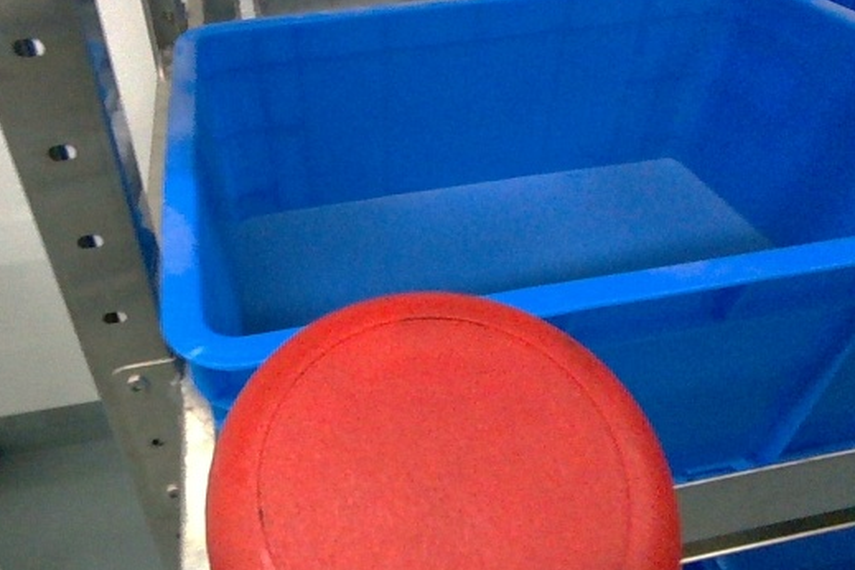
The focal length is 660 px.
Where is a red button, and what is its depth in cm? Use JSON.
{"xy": [443, 501], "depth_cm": 6.3}
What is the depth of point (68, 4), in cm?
28.3
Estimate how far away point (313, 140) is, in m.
0.512
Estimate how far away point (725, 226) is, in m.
0.512
